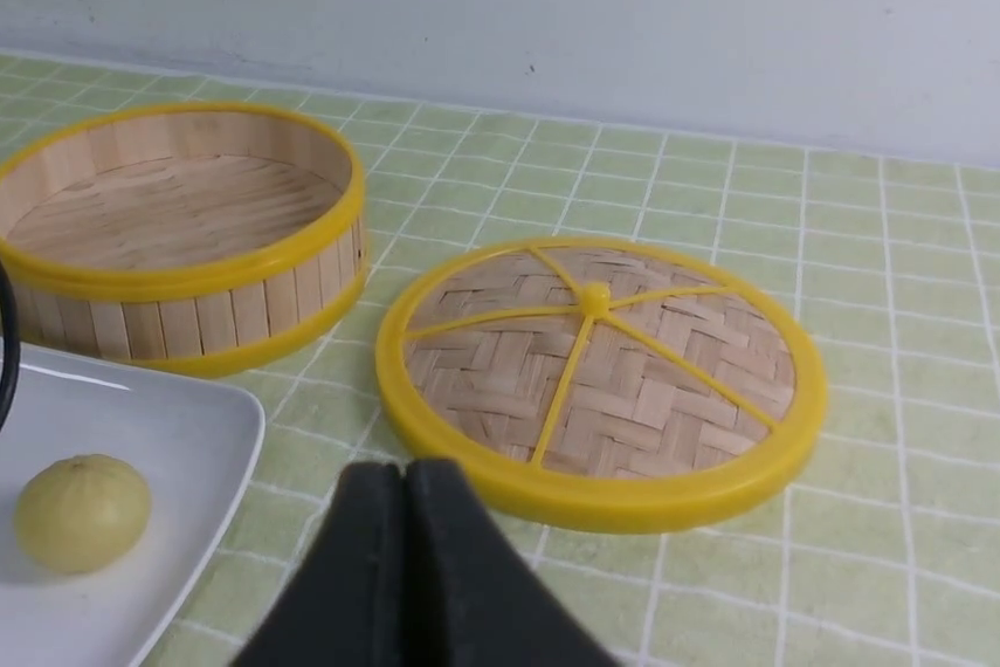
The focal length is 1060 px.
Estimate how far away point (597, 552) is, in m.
0.454
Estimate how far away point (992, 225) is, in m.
0.663
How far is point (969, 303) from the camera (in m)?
0.595
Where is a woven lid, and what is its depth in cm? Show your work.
Pixel: (607, 317)
Edges: (387, 360), (816, 360)
Size in the image = 816 - 387 = 429 px
True size ≈ 21.4 cm
Distance from the camera = focal length · true size / size in the image = 1060 · 21.4 / 429 = 52.9 cm
